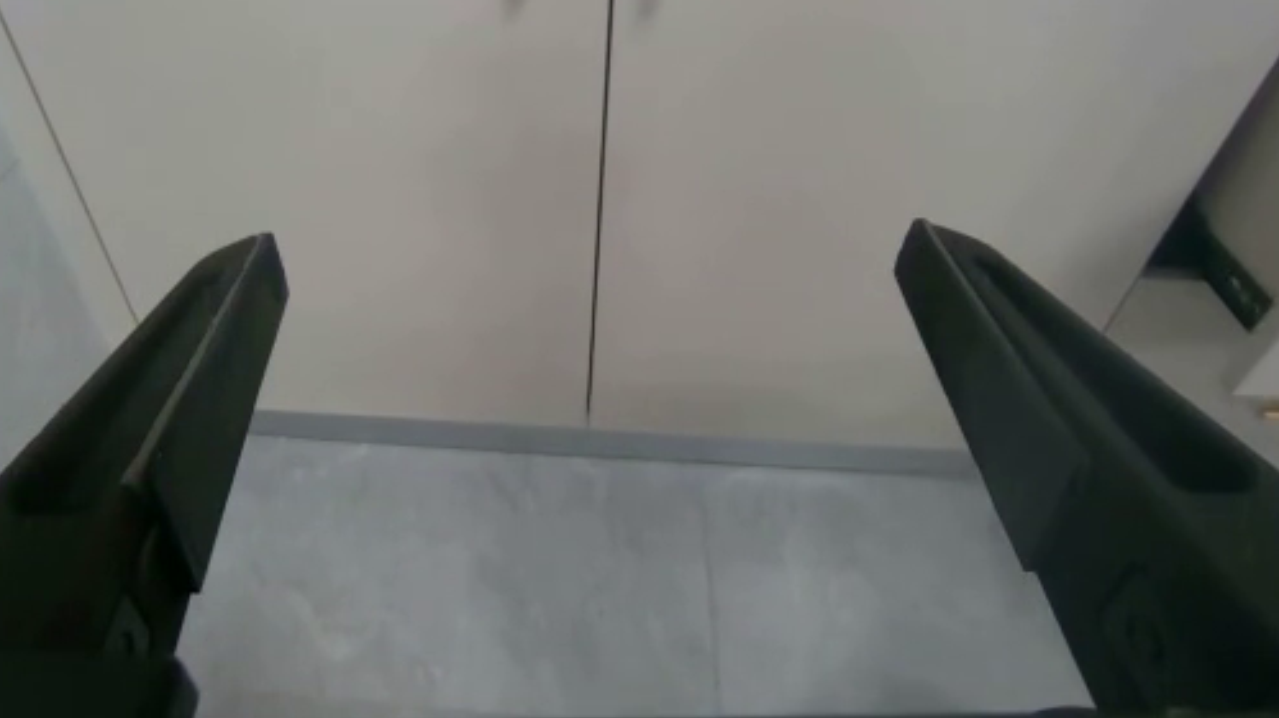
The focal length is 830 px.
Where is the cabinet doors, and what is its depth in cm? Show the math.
Pixel: (818, 129)
Edge pixels: (610, 109), (1220, 139)
Size in the image = √((1220 − 610)² + (139 − 109)²) = 611 px
Physical size ≈ 38.9 cm
Depth = focal length × physical size ÷ size in the image = 830 × 38.9 ÷ 611 = 52.8 cm
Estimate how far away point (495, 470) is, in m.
0.86
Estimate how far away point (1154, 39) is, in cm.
47.2
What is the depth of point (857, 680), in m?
0.69
